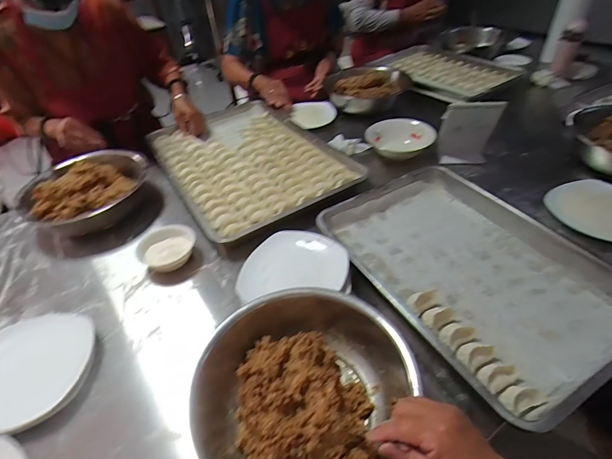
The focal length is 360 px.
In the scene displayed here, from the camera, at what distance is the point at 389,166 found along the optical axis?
924 mm

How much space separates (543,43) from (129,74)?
1440 millimetres

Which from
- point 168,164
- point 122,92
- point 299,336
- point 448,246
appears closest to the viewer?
point 299,336

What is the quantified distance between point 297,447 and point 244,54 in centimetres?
127.3

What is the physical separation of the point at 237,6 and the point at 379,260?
101.3cm

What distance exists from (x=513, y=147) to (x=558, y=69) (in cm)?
50.0

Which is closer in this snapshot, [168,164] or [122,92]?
[168,164]

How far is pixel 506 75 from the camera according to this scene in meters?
1.181

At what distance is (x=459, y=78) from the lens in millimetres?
1212

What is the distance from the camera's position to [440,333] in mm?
538

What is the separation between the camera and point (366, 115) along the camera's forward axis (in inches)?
43.73

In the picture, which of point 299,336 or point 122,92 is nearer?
point 299,336

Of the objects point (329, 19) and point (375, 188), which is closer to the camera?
point (375, 188)

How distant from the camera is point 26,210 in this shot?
75.3 centimetres

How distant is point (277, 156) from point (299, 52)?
59.9 cm

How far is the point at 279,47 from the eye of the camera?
1.282 m

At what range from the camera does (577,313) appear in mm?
562

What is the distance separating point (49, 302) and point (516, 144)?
41.78 inches

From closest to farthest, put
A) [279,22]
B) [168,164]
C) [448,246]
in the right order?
[448,246] < [168,164] < [279,22]

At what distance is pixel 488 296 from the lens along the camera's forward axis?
0.593 m

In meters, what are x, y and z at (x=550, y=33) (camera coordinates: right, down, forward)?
(0.889, -0.714, 1.306)

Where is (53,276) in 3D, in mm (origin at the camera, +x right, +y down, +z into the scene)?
(-498, 92, 710)

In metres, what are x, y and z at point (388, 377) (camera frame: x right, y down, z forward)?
(0.109, 0.197, 0.479)
